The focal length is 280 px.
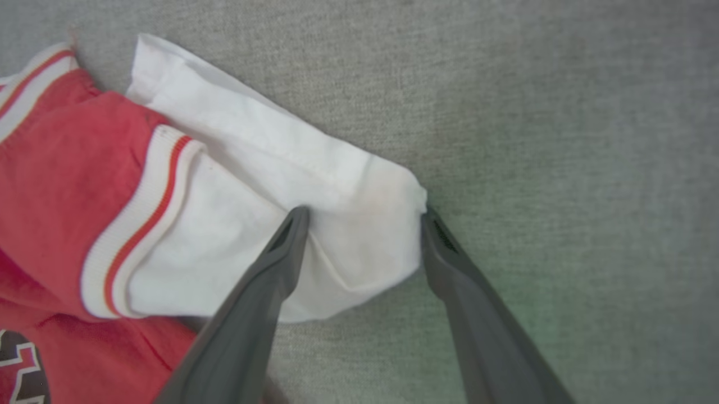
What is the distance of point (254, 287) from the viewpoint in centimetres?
7.1

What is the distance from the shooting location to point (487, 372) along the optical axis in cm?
5.8

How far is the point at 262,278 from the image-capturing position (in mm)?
74

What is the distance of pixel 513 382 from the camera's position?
0.055 meters
